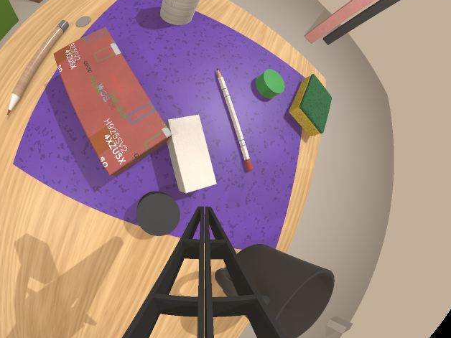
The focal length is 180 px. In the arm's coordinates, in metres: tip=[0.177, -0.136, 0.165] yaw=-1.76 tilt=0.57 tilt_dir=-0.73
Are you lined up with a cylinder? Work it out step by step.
Cylinder: pixel (157, 213)
Spot straight below the gripper: (172, 195)
Offset right in the picture ≈ -0.017 m
Offset up in the picture ≈ -0.016 m
Picture right, in the arm's axes = (cos(yaw), sin(yaw)) = (cos(-1.76), sin(-1.76)) = (-0.188, -0.982)
Picture up, in the arm's axes = (-sin(yaw), cos(yaw)) = (0.982, -0.188)
Move = offset right × picture right + offset up × picture up = -0.017 × (-0.188, -0.982) + (-0.016) × (0.982, -0.188) = (-0.013, 0.020) m
Goal = tip + move = (0.177, -0.136) + (-0.013, 0.020) = (0.164, -0.116) m
Distance to move = √((-0.013)² + 0.020²) = 0.024 m
Lined up (within 0.02 m)? 0.024 ≥ 0.02, so no
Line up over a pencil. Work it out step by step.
Pencil: pixel (235, 122)
Spot straight below the gripper: (172, 195)
Offset right in the picture ≈ 0.067 m
Offset up in the picture ≈ 0.084 m
Picture right, in the arm's axes = (cos(yaw), sin(yaw)) = (cos(-1.76), sin(-1.76)) = (-0.188, -0.982)
Picture up, in the arm's axes = (-sin(yaw), cos(yaw)) = (0.982, -0.188)
Move = offset right × picture right + offset up × picture up = 0.067 × (-0.188, -0.982) + 0.084 × (0.982, -0.188) = (0.070, -0.082) m
Goal = tip + move = (0.177, -0.136) + (0.070, -0.082) = (0.247, -0.218) m
Distance to move = √(0.070² + (-0.082)²) = 0.108 m
Already lined up (within 0.02 m)? 0.108 ≥ 0.02, so no
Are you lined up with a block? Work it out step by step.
Block: pixel (189, 154)
Spot straight below the gripper: (172, 195)
Offset right in the picture ≈ 0.009 m
Offset up in the picture ≈ 0.038 m
Picture right, in the arm's axes = (cos(yaw), sin(yaw)) = (cos(-1.76), sin(-1.76)) = (-0.188, -0.982)
Picture up, in the arm's axes = (-sin(yaw), cos(yaw)) = (0.982, -0.188)
Move = offset right × picture right + offset up × picture up = 0.009 × (-0.188, -0.982) + 0.038 × (0.982, -0.188) = (0.036, -0.016) m
Goal = tip + move = (0.177, -0.136) + (0.036, -0.016) = (0.213, -0.152) m
Distance to move = √(0.036² + (-0.016)²) = 0.039 m
Lined up (within 0.02 m)? 0.039 ≥ 0.02, so no
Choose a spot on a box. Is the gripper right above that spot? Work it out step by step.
Box: pixel (110, 102)
Spot straight below the gripper: (172, 195)
Offset right in the picture ≈ -0.065 m
Offset up in the picture ≈ 0.075 m
Picture right, in the arm's axes = (cos(yaw), sin(yaw)) = (cos(-1.76), sin(-1.76)) = (-0.188, -0.982)
Picture up, in the arm's axes = (-sin(yaw), cos(yaw)) = (0.982, -0.188)
Move = offset right × picture right + offset up × picture up = -0.065 × (-0.188, -0.982) + 0.075 × (0.982, -0.188) = (0.086, 0.050) m
Goal = tip + move = (0.177, -0.136) + (0.086, 0.050) = (0.263, -0.086) m
Distance to move = √(0.086² + 0.050²) = 0.099 m
Lined up (within 0.02 m)? 0.099 ≥ 0.02, so no
